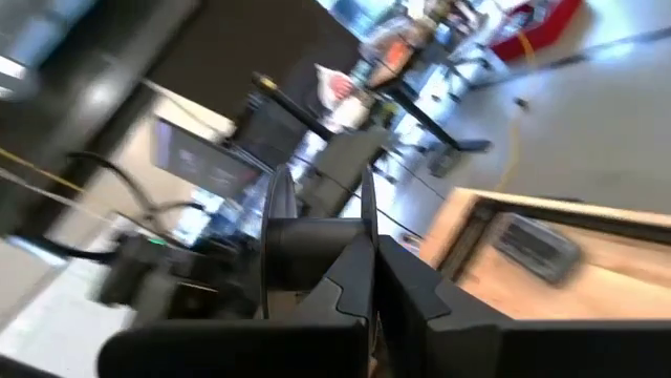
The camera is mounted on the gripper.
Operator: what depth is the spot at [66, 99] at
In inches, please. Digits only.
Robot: 109.9
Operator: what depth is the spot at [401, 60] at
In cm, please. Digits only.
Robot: 211.8
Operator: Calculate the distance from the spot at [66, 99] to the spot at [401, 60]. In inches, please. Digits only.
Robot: 108.2
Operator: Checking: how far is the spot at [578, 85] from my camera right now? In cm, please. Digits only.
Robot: 195.9
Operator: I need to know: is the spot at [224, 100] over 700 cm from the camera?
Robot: Nope.
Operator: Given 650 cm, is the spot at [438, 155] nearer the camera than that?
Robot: Yep.
